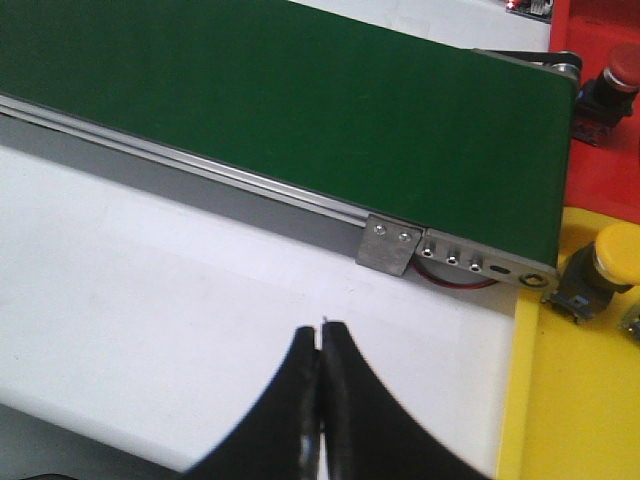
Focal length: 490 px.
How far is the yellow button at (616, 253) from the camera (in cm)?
28.1
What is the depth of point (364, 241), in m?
0.314
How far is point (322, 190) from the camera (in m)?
0.294
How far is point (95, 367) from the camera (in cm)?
30.8
